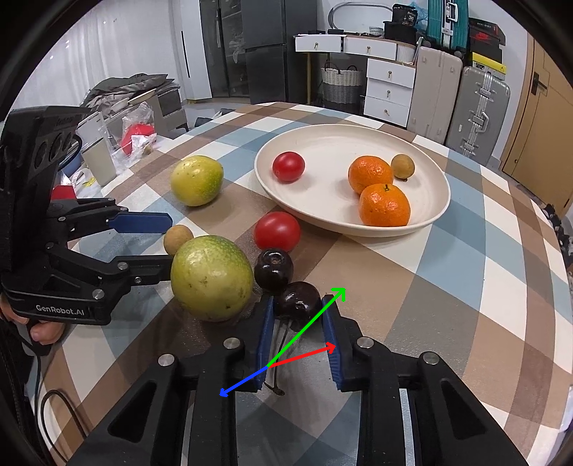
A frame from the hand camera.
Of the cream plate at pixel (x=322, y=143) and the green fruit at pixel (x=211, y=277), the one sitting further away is the cream plate.
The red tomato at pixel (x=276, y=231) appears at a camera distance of 6.0in.
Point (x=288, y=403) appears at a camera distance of 4.2in.
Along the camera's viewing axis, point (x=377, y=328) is 5.3in out.
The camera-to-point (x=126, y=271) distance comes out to 3.3in.
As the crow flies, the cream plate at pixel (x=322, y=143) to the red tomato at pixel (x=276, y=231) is 7.5in.
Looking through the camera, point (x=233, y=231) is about 7.5in away.
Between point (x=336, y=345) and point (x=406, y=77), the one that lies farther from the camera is point (x=406, y=77).
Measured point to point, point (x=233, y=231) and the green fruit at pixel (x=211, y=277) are 3.7in apart.
